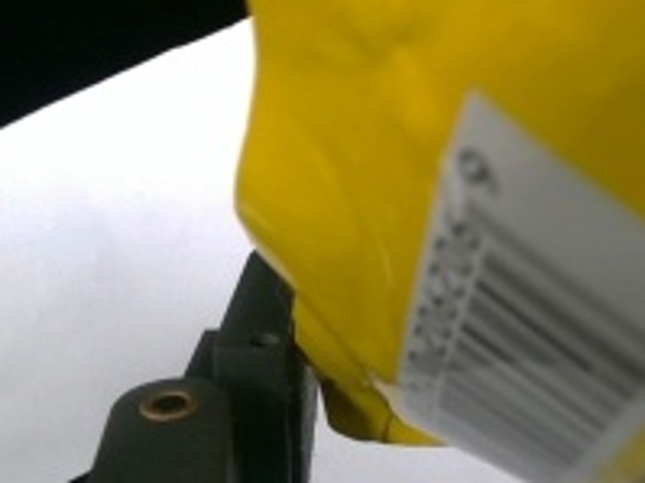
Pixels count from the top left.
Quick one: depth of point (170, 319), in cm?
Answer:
28.2 centimeters
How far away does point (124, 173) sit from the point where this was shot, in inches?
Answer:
13.7 inches
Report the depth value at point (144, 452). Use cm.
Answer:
7.1 centimeters
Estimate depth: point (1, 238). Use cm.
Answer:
33.6 centimeters
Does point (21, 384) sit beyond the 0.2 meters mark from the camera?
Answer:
yes
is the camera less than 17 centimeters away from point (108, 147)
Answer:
no
